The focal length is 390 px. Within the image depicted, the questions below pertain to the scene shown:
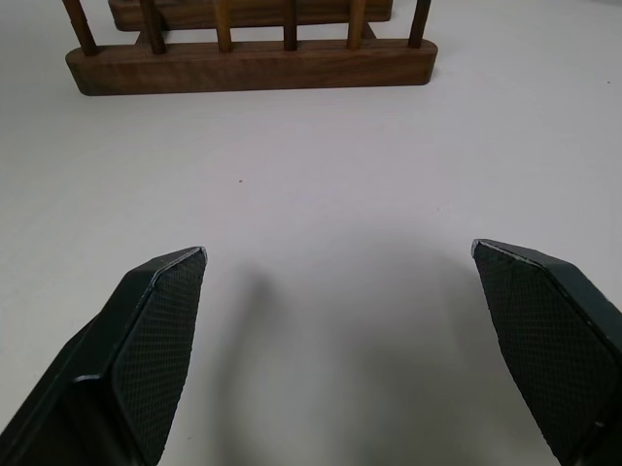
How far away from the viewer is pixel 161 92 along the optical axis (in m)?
0.219

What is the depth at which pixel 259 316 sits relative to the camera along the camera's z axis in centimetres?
12.2

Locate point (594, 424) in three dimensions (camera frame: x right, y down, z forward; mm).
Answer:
(45, 30, 59)

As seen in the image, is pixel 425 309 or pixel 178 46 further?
pixel 178 46

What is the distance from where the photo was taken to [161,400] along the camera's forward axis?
71 millimetres

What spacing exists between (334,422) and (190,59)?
0.194 m

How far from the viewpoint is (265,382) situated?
108 mm

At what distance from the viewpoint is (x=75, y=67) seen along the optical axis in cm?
20.6

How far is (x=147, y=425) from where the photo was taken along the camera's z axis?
65mm

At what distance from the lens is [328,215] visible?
0.150m

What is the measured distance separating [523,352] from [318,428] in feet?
0.176

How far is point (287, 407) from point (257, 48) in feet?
0.632

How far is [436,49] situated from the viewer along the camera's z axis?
21.4 cm

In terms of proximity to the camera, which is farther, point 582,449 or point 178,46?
point 178,46

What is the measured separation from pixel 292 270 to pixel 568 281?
0.083 meters

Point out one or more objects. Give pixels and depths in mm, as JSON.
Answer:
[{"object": "rack", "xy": [254, 58], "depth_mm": 210}]

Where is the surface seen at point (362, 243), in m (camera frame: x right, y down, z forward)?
(0.020, 0.004, 0.139)

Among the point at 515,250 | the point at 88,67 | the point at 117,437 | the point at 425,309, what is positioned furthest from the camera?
the point at 88,67
